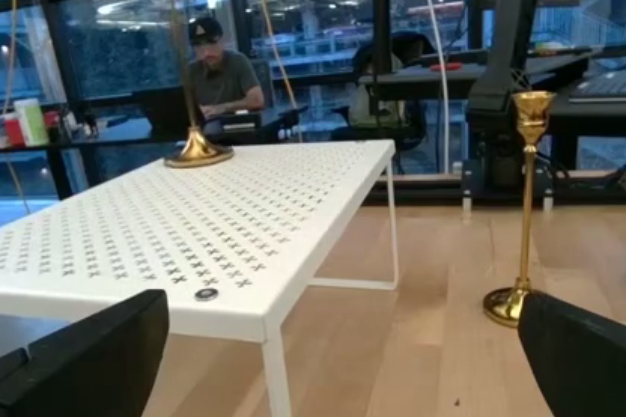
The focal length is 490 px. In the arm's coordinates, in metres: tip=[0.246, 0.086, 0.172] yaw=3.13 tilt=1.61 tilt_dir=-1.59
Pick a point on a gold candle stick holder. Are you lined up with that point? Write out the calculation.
Gold candle stick holder: pixel (504, 300)
Spot straight below the gripper: below the picture
Offset right in the picture ≈ 0.168 m
Offset up in the picture ≈ 0.313 m
Picture right, in the arm's axes = (cos(yaw), sin(yaw)) = (cos(3.13), sin(3.13)) = (-1.000, 0.012)
Picture up, in the arm's axes = (-sin(yaw), cos(yaw)) = (-0.012, -1.000)
Move = offset right · picture right + offset up · picture up = 0.168 · (-1.000, 0.012) + 0.313 · (-0.012, -1.000) = (-0.172, -0.311) m
Goal = tip + move = (0.246, 0.086) + (-0.172, -0.311) = (0.074, -0.225) m
Length of the move = √((-0.172)² + (-0.311)²) = 0.355 m
Lined up (within 0.02 m)? 0.355 ≥ 0.02, so no
